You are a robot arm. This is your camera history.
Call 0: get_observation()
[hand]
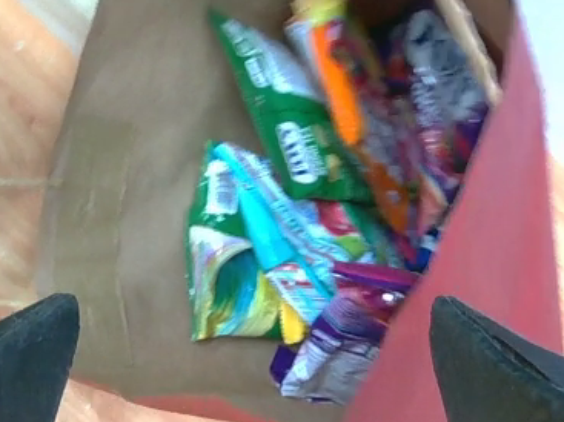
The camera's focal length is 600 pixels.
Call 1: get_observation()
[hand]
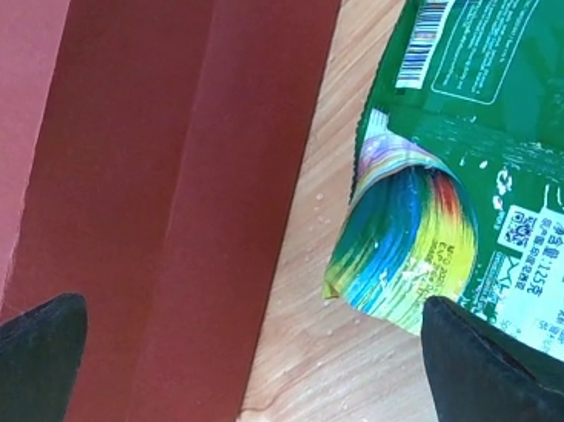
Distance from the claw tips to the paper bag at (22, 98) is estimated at 99 millimeters.
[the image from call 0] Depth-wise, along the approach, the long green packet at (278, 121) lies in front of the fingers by 203 millimeters.
